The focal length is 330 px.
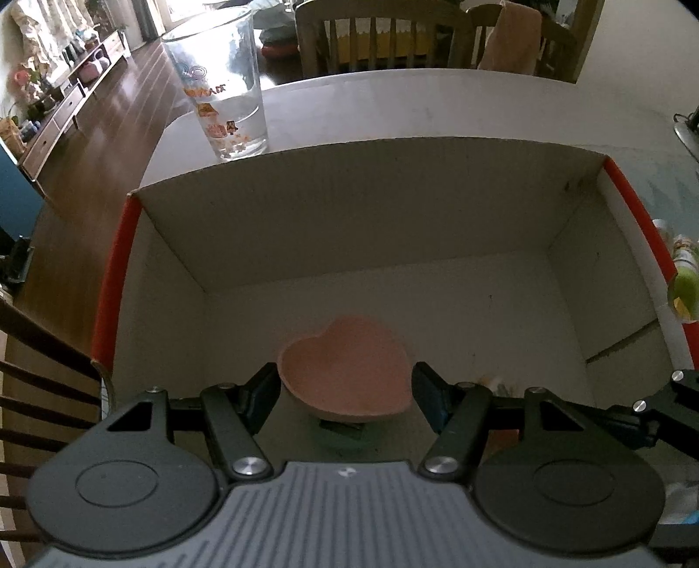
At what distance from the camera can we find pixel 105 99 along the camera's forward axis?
2.035 m

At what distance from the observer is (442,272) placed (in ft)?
0.748

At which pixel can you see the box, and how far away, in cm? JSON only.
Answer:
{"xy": [375, 226], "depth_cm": 19.2}

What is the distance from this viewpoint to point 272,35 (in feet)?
5.653

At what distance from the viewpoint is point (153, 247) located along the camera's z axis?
151 mm

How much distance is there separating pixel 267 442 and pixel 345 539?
0.161m

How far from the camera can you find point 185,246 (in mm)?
177

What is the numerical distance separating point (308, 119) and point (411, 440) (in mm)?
325

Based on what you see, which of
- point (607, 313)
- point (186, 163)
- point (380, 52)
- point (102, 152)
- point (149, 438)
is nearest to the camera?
point (149, 438)

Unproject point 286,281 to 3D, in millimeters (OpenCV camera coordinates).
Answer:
(-43, -8, 227)

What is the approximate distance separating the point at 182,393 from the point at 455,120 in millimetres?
370

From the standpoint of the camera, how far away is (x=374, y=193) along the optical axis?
0.557ft

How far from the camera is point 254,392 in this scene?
0.110 meters

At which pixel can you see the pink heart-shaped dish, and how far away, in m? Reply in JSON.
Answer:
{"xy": [345, 375], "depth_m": 0.146}

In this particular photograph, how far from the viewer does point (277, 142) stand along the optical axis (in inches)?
12.13

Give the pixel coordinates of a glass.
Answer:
[220, 87]

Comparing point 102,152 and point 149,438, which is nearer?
point 149,438

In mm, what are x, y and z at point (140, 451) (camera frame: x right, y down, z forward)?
(-47, 36, 57)

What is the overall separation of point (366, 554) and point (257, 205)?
0.526 feet

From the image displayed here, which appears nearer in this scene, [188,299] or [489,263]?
[188,299]
